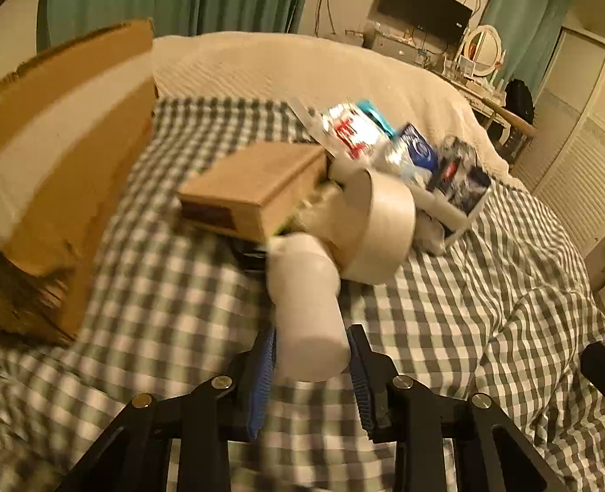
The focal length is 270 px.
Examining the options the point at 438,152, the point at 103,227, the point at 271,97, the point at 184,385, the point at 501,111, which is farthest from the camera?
the point at 501,111

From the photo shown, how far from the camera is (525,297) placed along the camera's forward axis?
0.23 m

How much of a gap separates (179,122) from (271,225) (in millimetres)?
243

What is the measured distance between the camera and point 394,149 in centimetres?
23.3

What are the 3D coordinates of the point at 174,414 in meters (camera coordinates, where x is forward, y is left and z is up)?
(0.064, 0.040, -0.050)

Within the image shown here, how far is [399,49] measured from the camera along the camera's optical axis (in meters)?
1.49

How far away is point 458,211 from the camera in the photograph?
0.753ft

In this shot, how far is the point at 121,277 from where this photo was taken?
0.512 feet

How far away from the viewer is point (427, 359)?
157 millimetres

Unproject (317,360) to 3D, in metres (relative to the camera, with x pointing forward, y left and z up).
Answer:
(0.103, -0.006, -0.047)

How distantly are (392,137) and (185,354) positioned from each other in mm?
256

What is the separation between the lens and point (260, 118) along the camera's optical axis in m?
0.32

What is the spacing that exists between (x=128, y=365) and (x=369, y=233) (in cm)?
16.5

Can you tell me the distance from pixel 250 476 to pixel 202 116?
0.37m

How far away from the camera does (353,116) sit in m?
0.24

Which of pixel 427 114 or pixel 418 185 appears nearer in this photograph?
pixel 418 185

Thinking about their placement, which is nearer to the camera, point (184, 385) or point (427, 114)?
point (184, 385)
